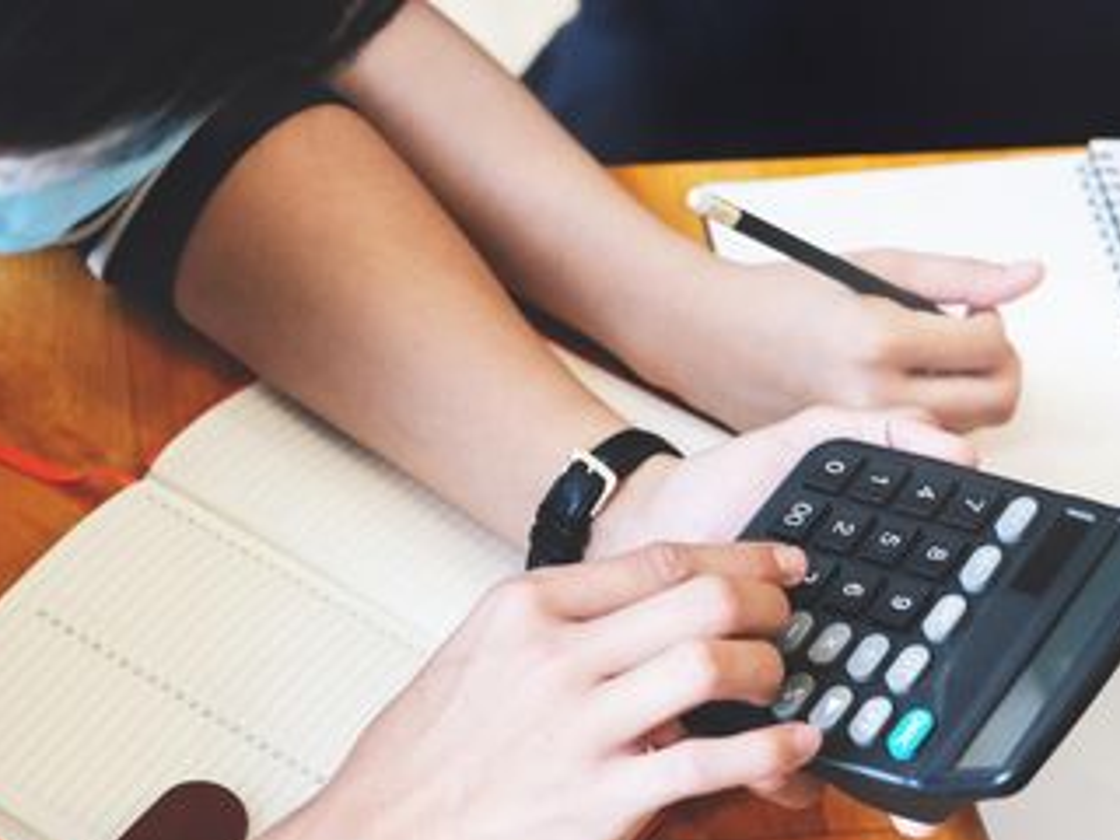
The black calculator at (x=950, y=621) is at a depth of 107 cm.
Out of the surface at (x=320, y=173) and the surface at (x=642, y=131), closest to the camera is the surface at (x=320, y=173).
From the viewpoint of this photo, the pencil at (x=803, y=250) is 122 cm away.
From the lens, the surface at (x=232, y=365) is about 124 cm away.
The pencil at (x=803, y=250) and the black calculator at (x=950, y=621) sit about 21 cm from each other.
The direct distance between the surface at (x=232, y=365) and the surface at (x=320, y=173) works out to 8 cm.
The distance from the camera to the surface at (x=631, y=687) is 104 cm.
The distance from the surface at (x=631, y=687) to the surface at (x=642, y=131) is 54 cm.
